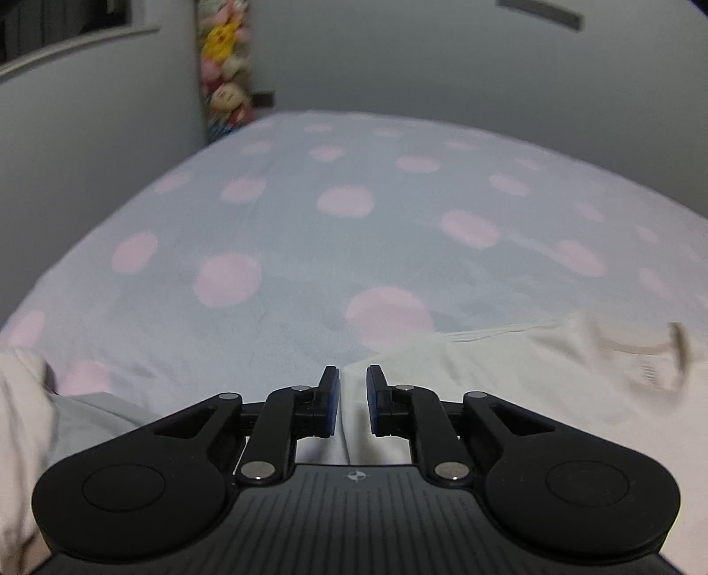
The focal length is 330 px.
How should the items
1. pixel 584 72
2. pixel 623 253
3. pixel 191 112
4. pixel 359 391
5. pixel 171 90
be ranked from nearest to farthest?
pixel 359 391
pixel 623 253
pixel 584 72
pixel 171 90
pixel 191 112

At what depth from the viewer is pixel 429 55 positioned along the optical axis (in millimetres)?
1157

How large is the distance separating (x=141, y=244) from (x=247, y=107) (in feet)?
5.064

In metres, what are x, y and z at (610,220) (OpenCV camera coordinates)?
(0.433, -0.124, 0.421)

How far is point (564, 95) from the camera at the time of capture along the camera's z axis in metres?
1.063

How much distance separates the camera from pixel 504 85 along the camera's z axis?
1.142 meters

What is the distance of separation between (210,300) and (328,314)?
0.335ft

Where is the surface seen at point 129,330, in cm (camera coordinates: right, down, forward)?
(-19.3, 3.2, 23.0)

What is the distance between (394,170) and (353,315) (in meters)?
0.293

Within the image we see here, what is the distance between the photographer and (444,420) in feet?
0.267

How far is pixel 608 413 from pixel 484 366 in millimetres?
116

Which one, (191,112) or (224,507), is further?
(191,112)

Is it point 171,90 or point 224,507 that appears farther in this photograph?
point 171,90

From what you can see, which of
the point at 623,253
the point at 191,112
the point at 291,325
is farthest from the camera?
the point at 191,112

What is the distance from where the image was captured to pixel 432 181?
1.446 ft

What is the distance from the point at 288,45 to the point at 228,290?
5.195 feet

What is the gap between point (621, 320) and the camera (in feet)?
0.841

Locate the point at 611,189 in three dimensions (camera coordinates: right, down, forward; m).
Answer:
(0.575, -0.232, 0.541)

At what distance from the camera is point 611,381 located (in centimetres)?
20.5

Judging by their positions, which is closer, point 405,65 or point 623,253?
point 623,253

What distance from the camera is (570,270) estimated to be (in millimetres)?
309

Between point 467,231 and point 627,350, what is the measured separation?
217 millimetres

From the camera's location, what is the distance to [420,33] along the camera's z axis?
109.6cm
